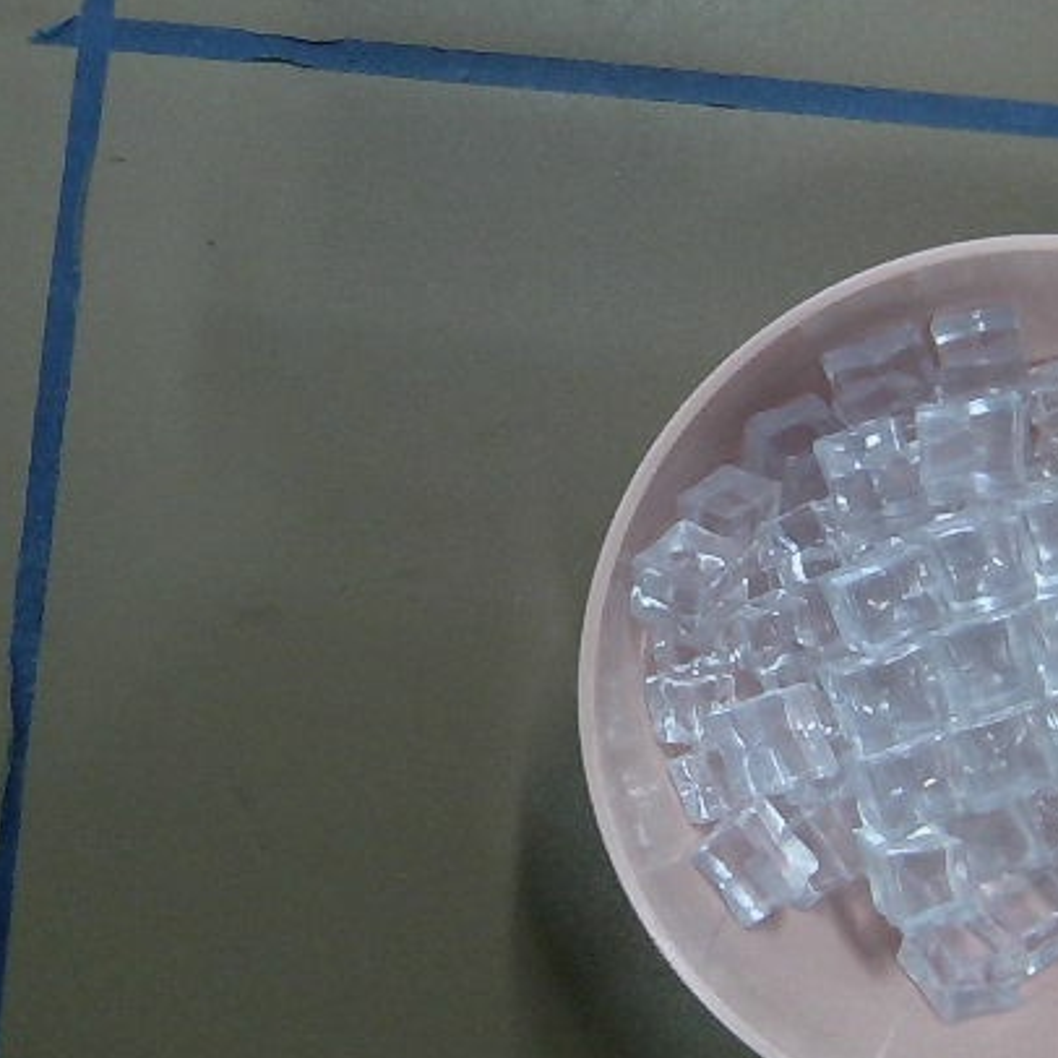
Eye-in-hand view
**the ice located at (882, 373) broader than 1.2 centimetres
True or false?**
True

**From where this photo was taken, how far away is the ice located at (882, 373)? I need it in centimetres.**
That's 30.6 centimetres.

